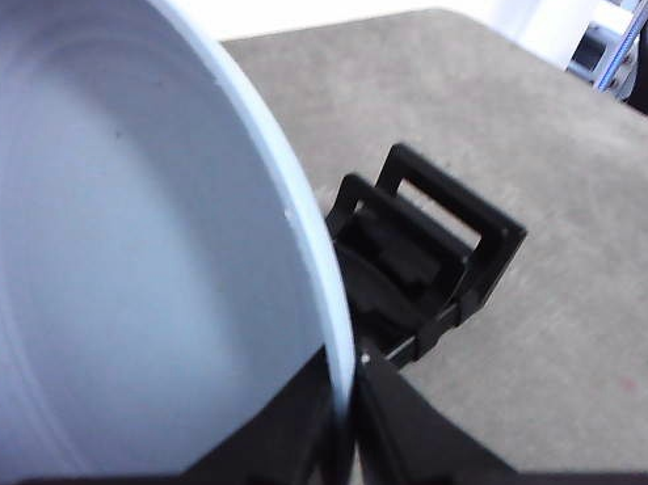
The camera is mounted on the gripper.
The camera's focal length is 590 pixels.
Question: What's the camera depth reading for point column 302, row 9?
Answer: 0.744 m.

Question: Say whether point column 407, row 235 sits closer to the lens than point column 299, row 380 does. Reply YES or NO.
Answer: NO.

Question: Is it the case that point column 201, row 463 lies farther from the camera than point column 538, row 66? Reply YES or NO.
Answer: NO.

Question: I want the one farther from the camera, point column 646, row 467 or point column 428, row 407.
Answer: Point column 646, row 467.

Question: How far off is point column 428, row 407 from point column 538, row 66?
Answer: 0.842 m.

